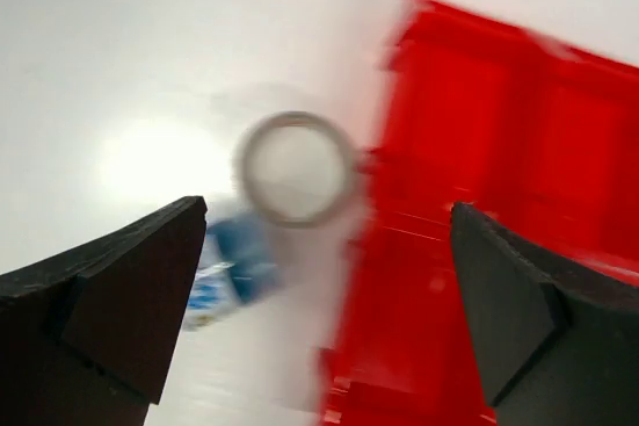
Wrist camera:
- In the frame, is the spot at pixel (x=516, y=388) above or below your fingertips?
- Below
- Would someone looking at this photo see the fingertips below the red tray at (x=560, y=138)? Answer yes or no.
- Yes
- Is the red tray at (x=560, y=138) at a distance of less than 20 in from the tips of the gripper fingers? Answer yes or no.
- Yes
